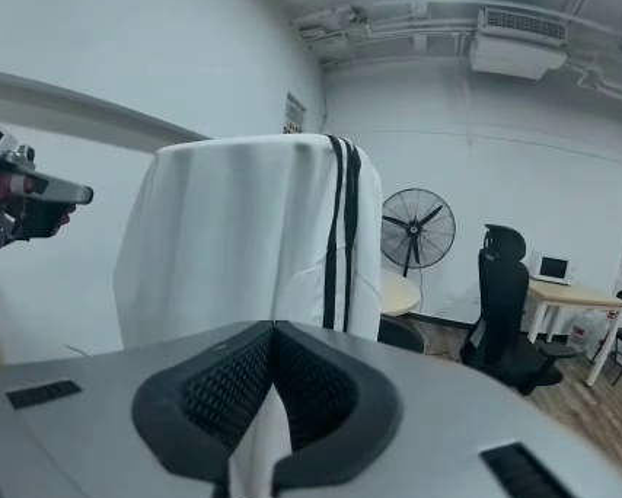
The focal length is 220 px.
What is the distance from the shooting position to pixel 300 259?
0.176 metres

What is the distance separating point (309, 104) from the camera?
2.251 m

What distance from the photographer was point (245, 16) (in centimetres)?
107.7

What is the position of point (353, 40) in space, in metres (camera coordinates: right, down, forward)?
(0.602, -2.446, 1.956)

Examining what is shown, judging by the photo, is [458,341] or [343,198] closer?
[343,198]

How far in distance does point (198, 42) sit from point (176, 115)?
51.8cm

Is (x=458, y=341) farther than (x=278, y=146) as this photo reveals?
Yes

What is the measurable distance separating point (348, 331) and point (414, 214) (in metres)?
2.247

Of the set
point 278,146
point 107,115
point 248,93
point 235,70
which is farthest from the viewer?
point 248,93

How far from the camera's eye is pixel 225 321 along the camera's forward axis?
0.607ft

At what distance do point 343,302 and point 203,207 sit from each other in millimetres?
150

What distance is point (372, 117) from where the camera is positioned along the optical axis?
7.908 feet

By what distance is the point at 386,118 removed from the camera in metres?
2.353

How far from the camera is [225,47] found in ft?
3.397

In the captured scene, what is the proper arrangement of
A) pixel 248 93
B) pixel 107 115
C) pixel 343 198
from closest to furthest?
1. pixel 343 198
2. pixel 107 115
3. pixel 248 93

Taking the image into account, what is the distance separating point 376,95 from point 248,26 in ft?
5.834

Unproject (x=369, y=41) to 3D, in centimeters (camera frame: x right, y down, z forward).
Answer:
(80.3, -243.9, 196.8)

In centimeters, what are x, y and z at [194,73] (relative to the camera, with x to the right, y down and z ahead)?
(-65.8, -101.0, 92.3)

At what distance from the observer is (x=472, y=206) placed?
218.2 centimetres

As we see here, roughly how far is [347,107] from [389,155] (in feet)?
2.765

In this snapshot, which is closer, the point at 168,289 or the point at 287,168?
the point at 287,168

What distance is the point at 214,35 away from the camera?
0.934 meters

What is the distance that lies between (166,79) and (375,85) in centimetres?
249.1
